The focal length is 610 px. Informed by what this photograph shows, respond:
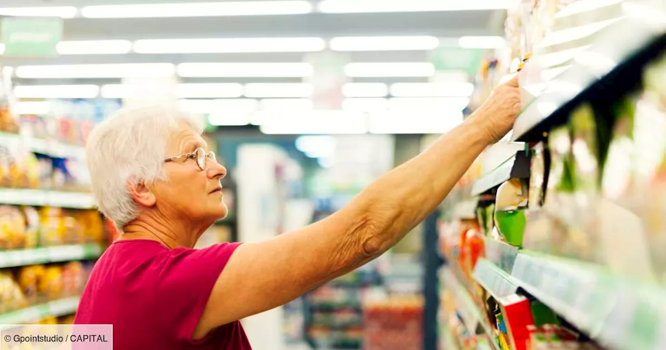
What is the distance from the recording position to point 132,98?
5.99 ft

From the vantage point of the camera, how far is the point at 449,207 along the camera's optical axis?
4.58 meters

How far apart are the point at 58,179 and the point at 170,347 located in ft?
10.0

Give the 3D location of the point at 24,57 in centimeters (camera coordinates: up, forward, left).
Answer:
(86, 448, 225)

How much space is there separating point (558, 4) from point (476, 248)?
1.21 meters

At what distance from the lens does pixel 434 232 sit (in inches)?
232

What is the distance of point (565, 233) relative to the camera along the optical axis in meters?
1.04

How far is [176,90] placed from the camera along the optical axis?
28.2 ft

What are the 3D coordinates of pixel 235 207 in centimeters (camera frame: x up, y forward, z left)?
(-34, 653, 103)

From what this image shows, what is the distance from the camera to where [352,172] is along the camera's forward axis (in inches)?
315

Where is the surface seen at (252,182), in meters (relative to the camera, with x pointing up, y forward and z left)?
(-0.08, 6.59, 0.86)

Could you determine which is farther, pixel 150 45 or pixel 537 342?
pixel 150 45

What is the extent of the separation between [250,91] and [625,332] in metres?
12.4

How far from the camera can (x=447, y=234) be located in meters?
4.29

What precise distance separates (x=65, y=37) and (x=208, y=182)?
8.46m

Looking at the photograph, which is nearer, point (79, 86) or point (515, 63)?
point (515, 63)

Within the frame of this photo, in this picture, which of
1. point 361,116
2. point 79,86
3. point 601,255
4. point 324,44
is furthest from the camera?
point 361,116

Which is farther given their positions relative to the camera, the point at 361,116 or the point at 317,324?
the point at 361,116

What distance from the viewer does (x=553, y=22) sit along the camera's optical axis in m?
1.15

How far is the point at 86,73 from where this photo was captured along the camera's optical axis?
1130 centimetres

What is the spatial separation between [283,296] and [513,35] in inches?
43.5

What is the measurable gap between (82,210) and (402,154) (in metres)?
4.41

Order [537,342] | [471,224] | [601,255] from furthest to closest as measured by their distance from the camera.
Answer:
[471,224], [537,342], [601,255]
